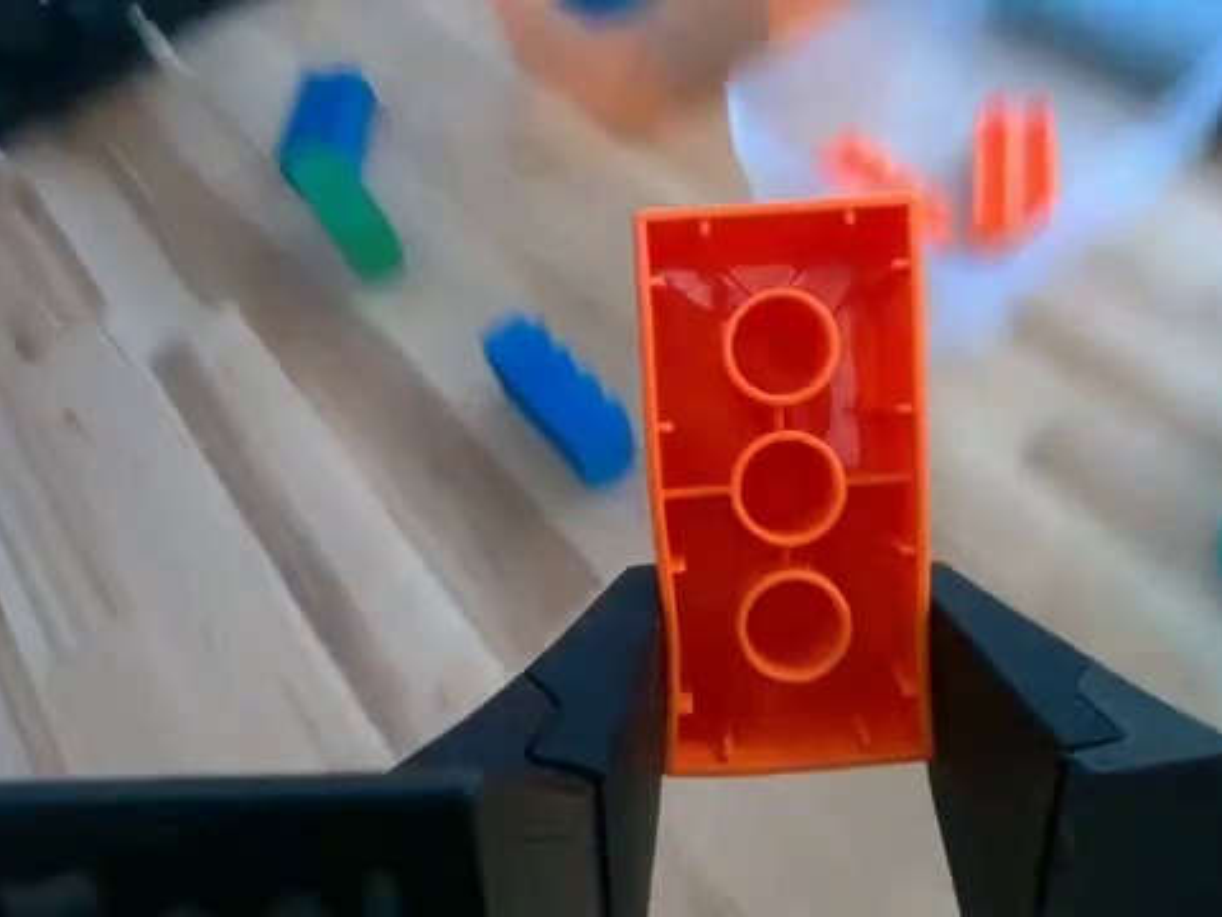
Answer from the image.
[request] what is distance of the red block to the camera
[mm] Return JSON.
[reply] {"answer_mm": 96}
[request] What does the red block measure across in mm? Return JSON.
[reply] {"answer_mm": 31}
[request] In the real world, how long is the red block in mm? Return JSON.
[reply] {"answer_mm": 63}
